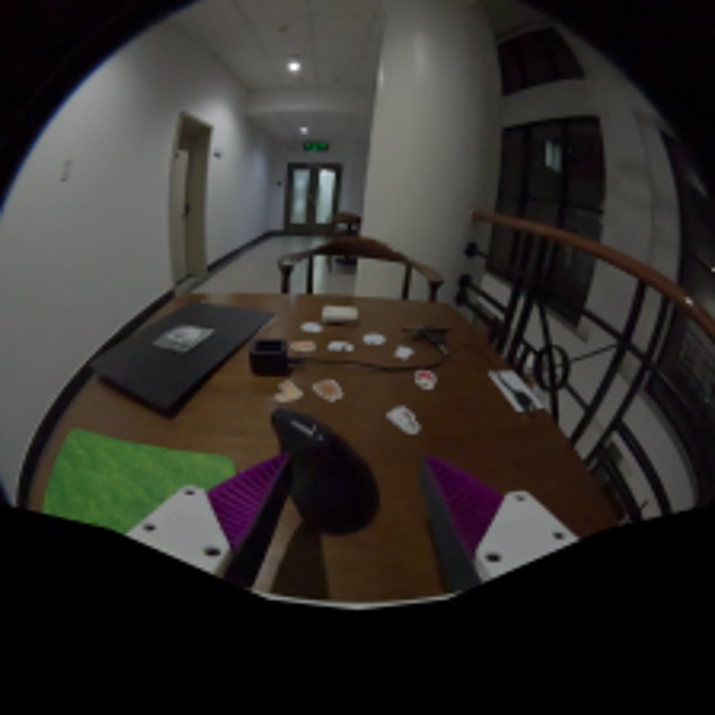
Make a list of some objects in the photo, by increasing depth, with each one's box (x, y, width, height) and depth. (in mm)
sticker: [386, 405, 35, 29]; 313 mm
black laptop: [89, 303, 186, 112]; 322 mm
sticker: [275, 380, 28, 22]; 331 mm
sticker: [313, 380, 32, 22]; 345 mm
small black box: [249, 338, 41, 39]; 349 mm
sticker: [153, 326, 61, 28]; 385 mm
sticker: [415, 370, 22, 19]; 390 mm
white box: [322, 306, 36, 16]; 510 mm
wooden chair: [278, 236, 166, 67]; 1217 mm

